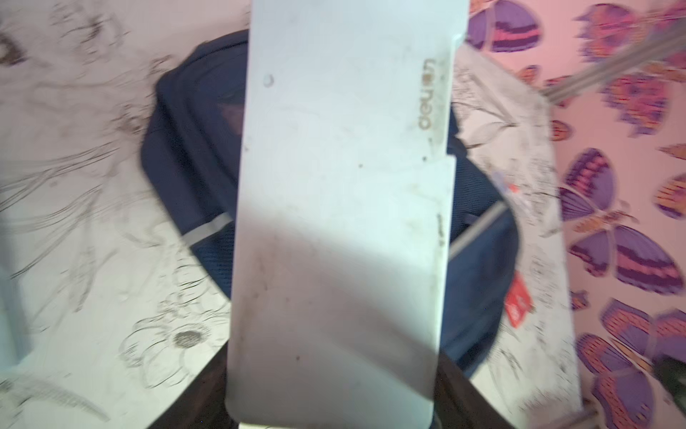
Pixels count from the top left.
### Depth reading at the spot at pixel (554, 70), in cm?
Depth: 61.5 centimeters.

### What's the range from the camera to the flat white pencil case at (341, 222), in cm?
Looks like 6.9 centimeters.

### how far is the spot at pixel (272, 181) from the flat white pencil case at (341, 222) in real life
In cm, please.
About 2.3 centimeters, straight-line.

### Is the spot at pixel (92, 15) or the spot at pixel (272, 181) the nearer one?
The spot at pixel (272, 181), I think.

### depth from camera for the spot at pixel (586, 156)
In cm, please.
It's about 61.5 centimeters away.

